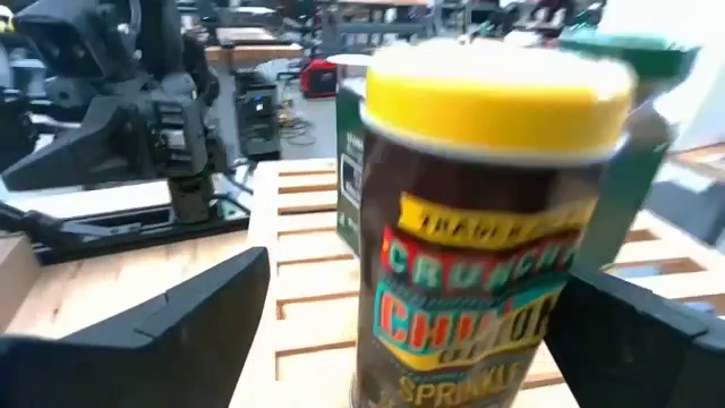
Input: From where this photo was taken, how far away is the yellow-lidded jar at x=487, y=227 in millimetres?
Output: 62 millimetres.
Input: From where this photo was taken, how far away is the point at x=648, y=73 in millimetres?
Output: 132 millimetres.
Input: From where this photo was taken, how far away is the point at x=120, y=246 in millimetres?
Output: 437 millimetres.
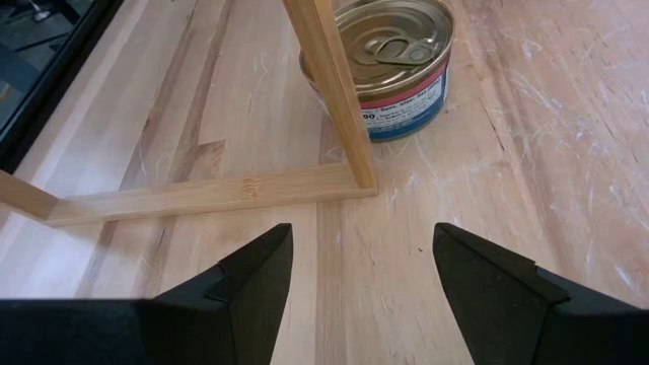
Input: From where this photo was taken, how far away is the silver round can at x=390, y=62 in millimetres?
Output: 177 millimetres.
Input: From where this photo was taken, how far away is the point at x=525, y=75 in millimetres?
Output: 200 millimetres.
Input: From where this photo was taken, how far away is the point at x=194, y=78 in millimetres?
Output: 311 millimetres.
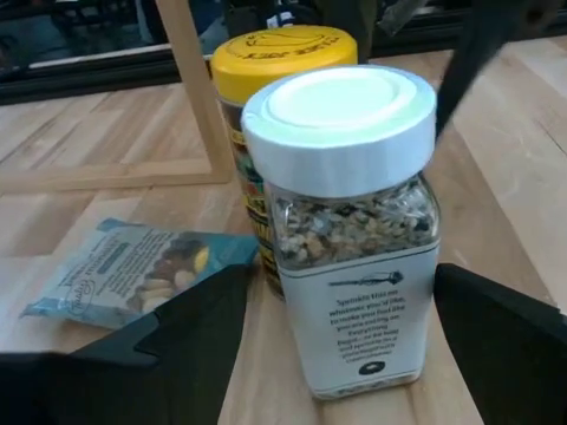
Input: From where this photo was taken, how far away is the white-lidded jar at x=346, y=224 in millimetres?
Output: 89 millimetres.
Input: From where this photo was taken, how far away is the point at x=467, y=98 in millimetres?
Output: 326 millimetres.
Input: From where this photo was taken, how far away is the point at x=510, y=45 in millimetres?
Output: 405 millimetres.
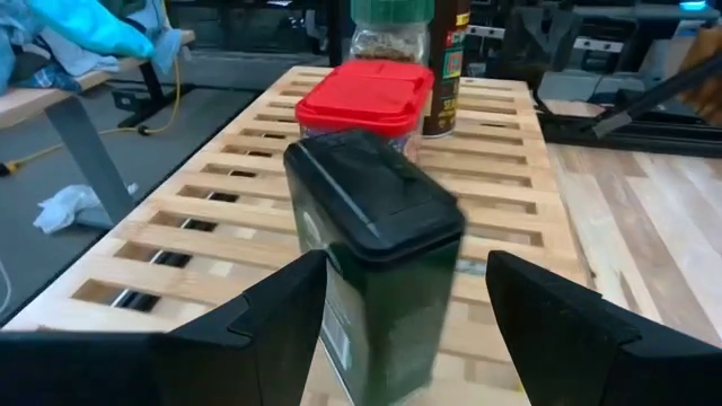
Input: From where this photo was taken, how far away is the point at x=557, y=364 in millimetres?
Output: 70 millimetres.
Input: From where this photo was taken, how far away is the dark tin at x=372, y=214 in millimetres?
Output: 100 millimetres.
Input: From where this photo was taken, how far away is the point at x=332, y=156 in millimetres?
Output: 121 millimetres.
